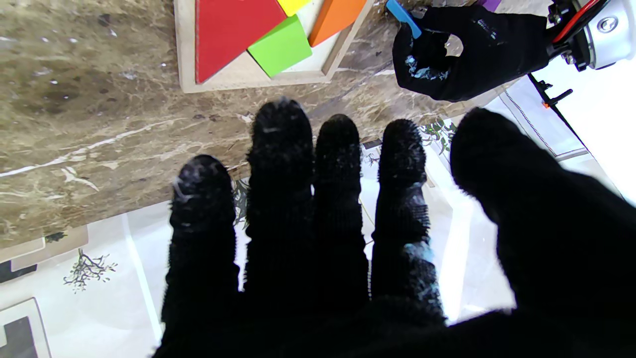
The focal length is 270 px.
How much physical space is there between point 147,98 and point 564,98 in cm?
106.3

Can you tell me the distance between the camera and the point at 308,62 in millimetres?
284

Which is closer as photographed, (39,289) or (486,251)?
(39,289)

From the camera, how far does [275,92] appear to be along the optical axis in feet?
1.02

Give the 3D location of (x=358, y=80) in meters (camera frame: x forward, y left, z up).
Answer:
(0.364, -0.054, 0.128)

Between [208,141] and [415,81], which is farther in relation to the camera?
[208,141]

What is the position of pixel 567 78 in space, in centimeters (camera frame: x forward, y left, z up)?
(77.1, -71.8, 28.1)

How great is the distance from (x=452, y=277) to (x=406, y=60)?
0.49 metres

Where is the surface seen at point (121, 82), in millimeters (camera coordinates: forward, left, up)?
(217, 160, 75)

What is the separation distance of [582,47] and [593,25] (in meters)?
0.02

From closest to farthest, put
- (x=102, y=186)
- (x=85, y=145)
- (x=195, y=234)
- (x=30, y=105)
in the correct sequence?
(x=195, y=234)
(x=30, y=105)
(x=85, y=145)
(x=102, y=186)

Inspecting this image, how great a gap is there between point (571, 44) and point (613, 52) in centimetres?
2.9

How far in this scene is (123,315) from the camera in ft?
1.22

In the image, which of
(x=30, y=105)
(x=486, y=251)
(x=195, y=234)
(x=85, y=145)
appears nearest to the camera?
(x=195, y=234)

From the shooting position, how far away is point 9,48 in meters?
0.16

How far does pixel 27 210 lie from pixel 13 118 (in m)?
0.17

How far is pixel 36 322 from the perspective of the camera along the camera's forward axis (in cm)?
34.1

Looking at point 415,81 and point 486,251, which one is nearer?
point 415,81

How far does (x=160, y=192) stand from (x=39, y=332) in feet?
0.72

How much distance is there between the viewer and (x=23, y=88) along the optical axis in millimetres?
188

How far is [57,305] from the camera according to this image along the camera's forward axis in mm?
357

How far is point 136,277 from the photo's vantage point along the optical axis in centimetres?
39.7

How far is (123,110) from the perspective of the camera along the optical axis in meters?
0.24
